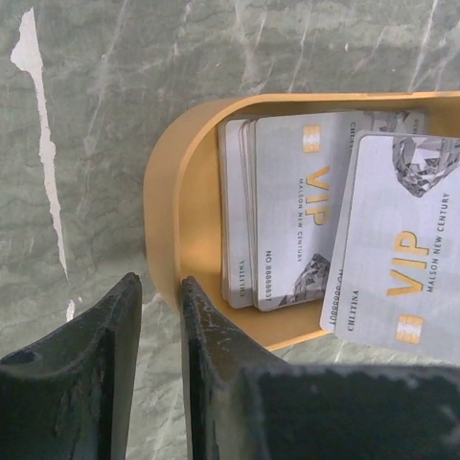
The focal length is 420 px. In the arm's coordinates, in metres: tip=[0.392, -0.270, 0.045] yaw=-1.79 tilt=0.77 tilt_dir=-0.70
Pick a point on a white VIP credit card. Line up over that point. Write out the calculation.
White VIP credit card: at (436, 184)
Going straight down, the gripper lands at: (151, 273)
Gap right in the picture: about 0.098 m
Gap up in the picture: about 0.034 m
Picture right, in the arm's axes = (cos(yaw), sin(yaw)) = (cos(-1.79), sin(-1.79)) = (-0.217, -0.976)
Picture up, in the arm's axes = (-sin(yaw), cos(yaw)) = (0.976, -0.217)
Move = gap right * picture right + gap up * picture up = 0.098 * (-0.217, -0.976) + 0.034 * (0.976, -0.217) = (0.012, -0.103) m
Target = tip + move = (0.392, -0.270) + (0.012, -0.103) = (0.404, -0.373) m
Length of the move = sqrt(0.012^2 + (-0.103)^2) = 0.104 m
Lined up before the move (within 0.02 m)? 0.104 >= 0.02, so no
